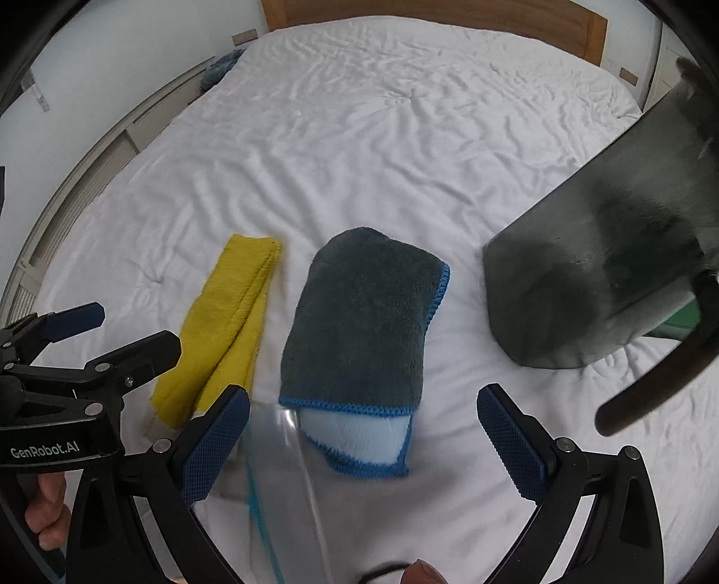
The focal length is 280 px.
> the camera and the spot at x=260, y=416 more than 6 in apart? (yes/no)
yes
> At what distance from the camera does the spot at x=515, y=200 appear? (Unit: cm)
roughly 31 cm
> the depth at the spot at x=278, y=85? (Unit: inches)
roughly 20 in
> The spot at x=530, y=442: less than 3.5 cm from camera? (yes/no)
no
